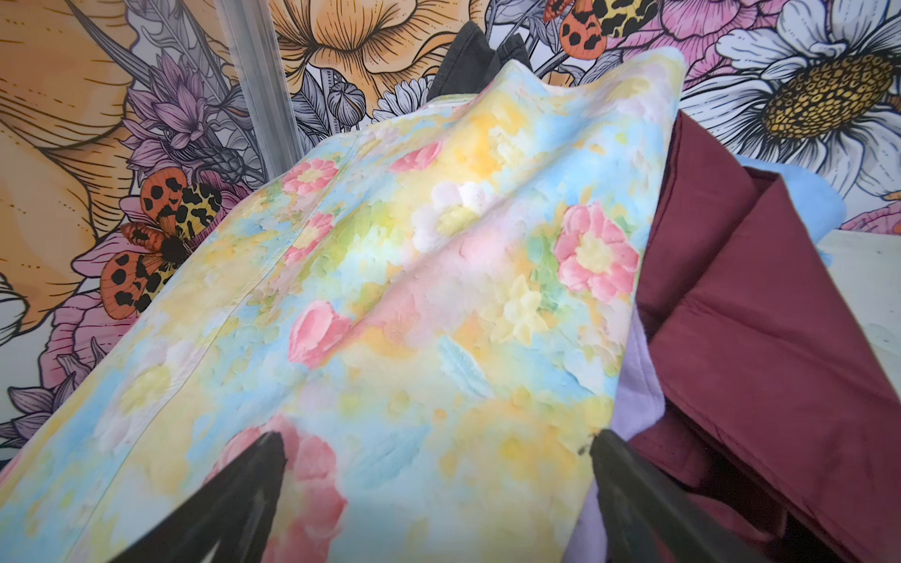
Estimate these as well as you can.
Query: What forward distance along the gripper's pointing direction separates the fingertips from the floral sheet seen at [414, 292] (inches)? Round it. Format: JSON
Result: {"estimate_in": 2}
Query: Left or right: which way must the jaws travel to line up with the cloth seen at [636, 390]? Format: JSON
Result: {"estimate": "right"}
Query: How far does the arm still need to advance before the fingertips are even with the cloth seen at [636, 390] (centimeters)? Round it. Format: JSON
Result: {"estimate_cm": 5}
